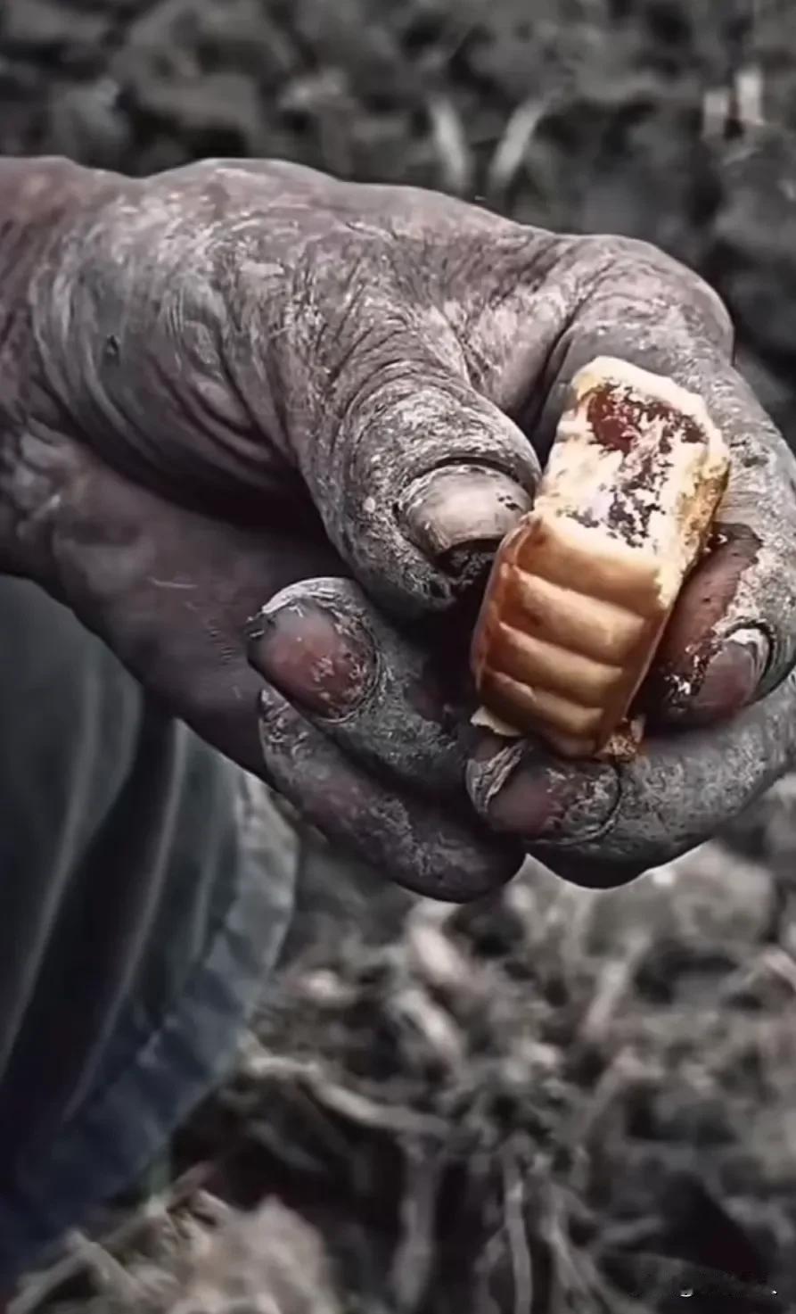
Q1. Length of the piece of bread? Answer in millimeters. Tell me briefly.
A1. Around 50 mm, longest side.

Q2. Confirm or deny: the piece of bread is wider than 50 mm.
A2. No.

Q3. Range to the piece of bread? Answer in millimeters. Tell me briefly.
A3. Roughly 338 mm.

